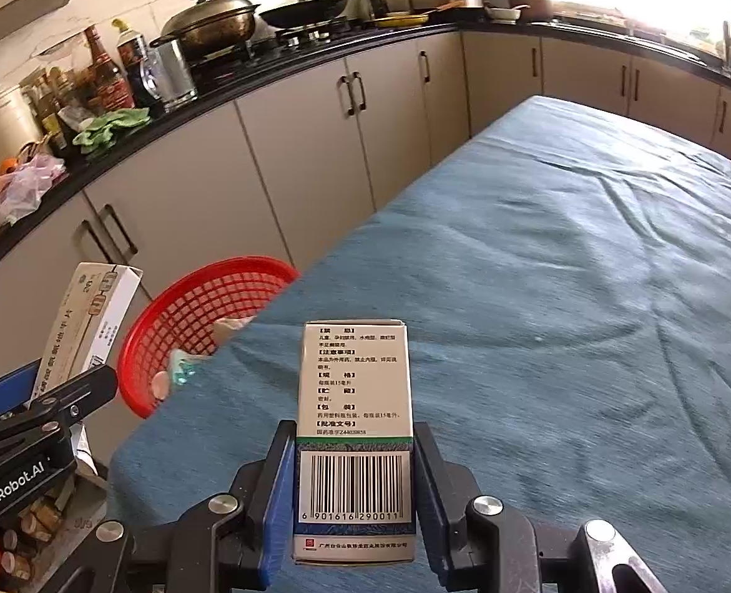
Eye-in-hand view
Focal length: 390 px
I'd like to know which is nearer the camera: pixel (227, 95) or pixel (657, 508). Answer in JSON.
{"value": "pixel (657, 508)"}
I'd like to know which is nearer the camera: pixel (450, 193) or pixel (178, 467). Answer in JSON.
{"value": "pixel (178, 467)"}
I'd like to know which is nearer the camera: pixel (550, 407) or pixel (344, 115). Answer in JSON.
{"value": "pixel (550, 407)"}
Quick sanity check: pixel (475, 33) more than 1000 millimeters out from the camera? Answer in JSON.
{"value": true}
